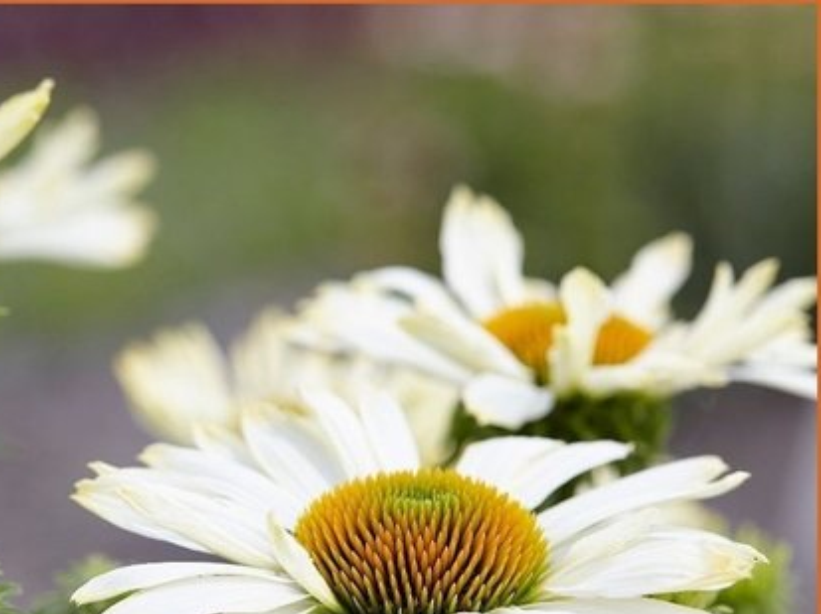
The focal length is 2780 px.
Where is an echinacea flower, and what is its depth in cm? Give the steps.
Position in the image: (408, 577)
Edge pixels: (86, 583), (748, 571)
Apparent size = sqrt((748 - 86)^2 + (583 - 571)^2) = 662 px
Real size ≈ 8.7 cm
Distance = focal length * real size / apparent size = 2780 * 8.7 / 662 = 36.5 cm
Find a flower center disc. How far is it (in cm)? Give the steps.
Position in the image: (422, 545)
Edge pixels: (297, 537), (547, 553)
Apparent size = sqrt((547 - 297)^2 + (553 - 537)^2) = 251 px
Real size ≈ 3.3 cm
Distance = focal length * real size / apparent size = 2780 * 3.3 / 251 = 36.5 cm
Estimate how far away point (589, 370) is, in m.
0.433
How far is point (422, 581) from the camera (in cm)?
36.4
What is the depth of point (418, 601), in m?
0.362
